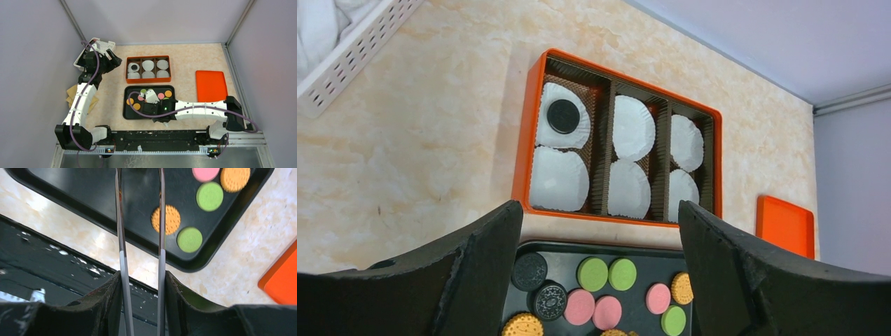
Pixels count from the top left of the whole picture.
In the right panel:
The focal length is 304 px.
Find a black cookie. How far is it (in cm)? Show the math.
Position in the image: (563, 116)
Edges: (563, 99), (563, 134)
Size in pixels = 134 - 99 = 35 px
Physical size: about 4.8 cm
Depth = focal length * physical size / size in pixels = 304 * 4.8 / 35 = 41.7 cm
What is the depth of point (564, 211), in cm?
36.8
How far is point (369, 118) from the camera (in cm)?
31.2
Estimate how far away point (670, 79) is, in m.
0.546
